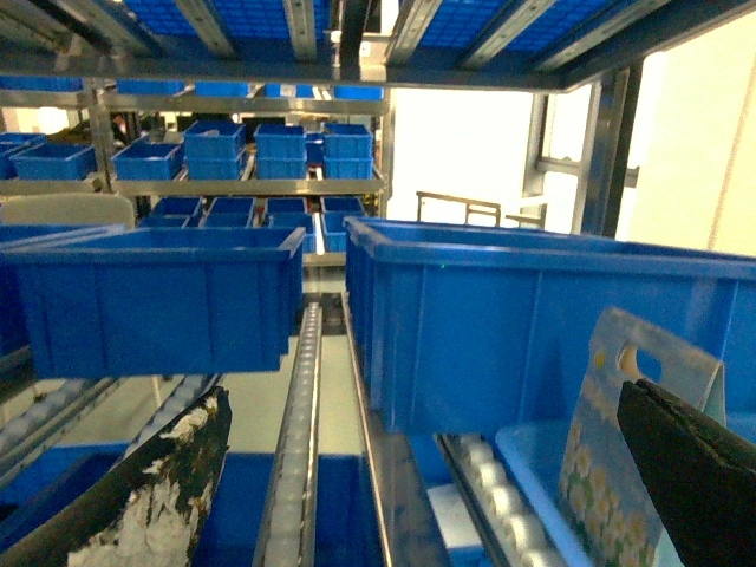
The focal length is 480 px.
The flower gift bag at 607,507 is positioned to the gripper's right.
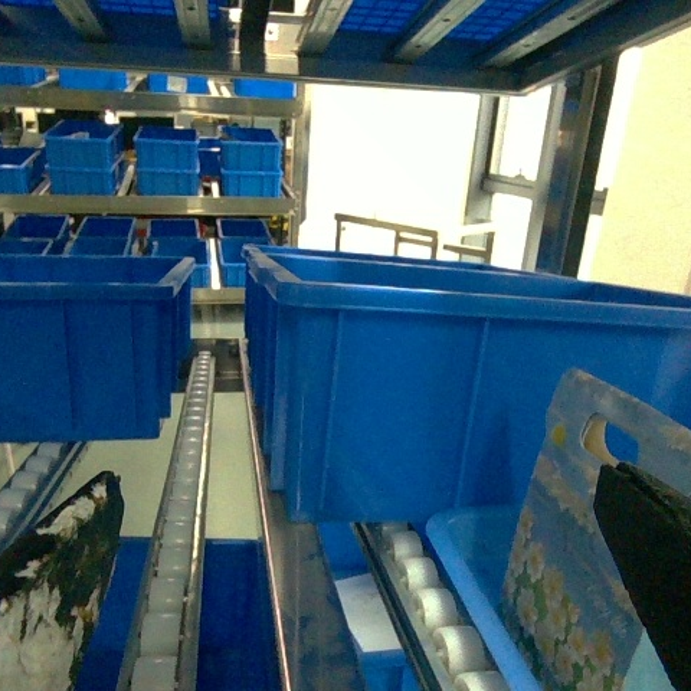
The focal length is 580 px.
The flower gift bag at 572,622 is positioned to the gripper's right.
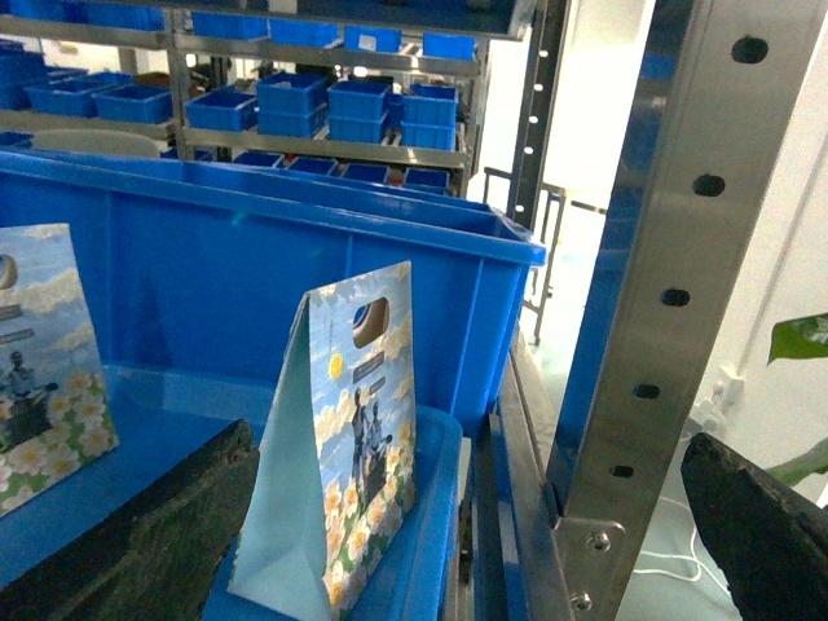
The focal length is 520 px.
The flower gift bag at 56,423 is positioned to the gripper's left.
